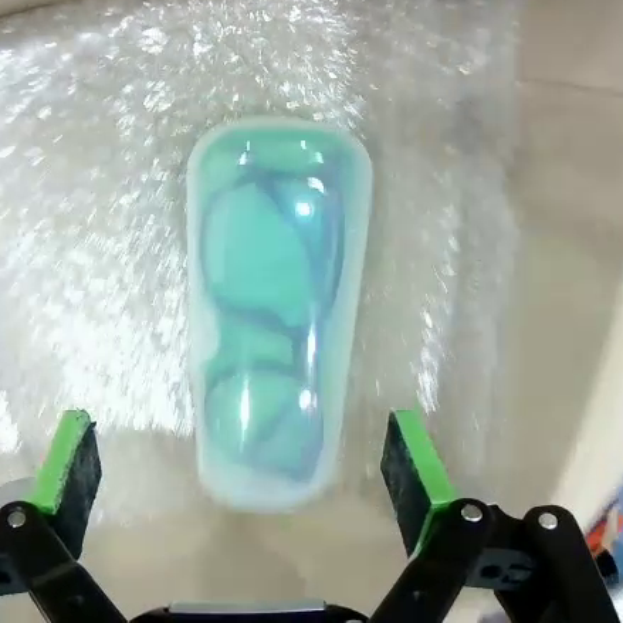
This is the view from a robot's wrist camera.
Operator: What's the depth of the mint-green case at pixel (278, 311) in this frame in meters?
Robot: 0.180 meters.
Operator: Does a 0.029 meters opening suffice to grasp the mint-green case at pixel (278, 311) across its width? Yes or no?
Robot: No.
